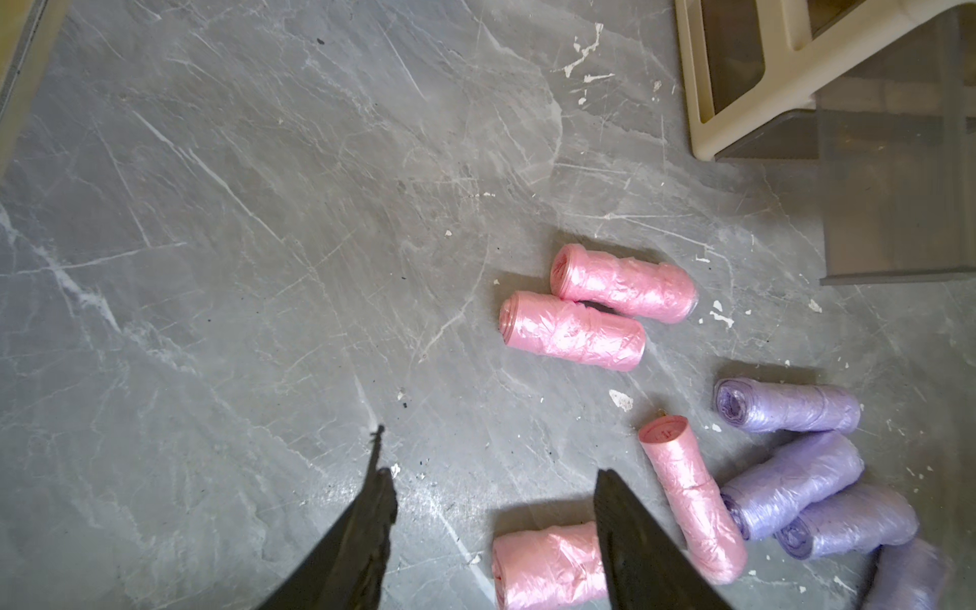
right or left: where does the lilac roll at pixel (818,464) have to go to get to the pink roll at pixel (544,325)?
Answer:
Left
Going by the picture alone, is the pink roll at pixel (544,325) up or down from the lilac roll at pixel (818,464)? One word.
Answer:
Up
